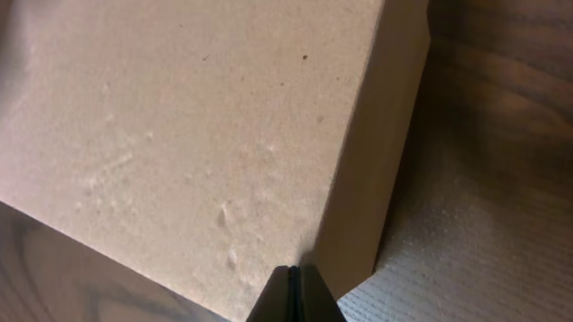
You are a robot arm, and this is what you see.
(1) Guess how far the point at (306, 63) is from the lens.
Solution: Roughly 11.6 centimetres from the viewpoint.
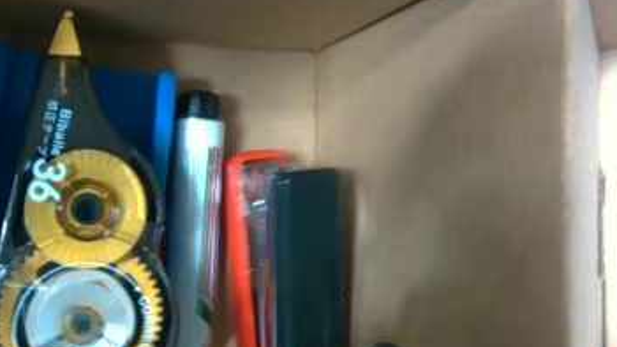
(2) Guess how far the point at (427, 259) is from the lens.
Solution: Roughly 14.7 centimetres from the viewpoint.
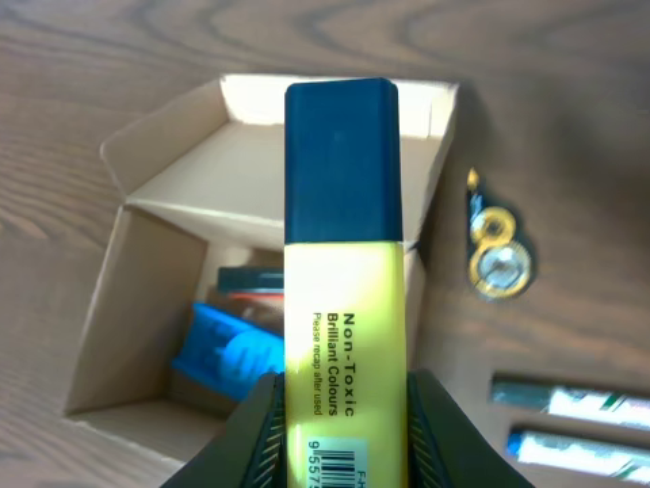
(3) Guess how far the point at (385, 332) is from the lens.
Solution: Roughly 8.1 centimetres from the viewpoint.
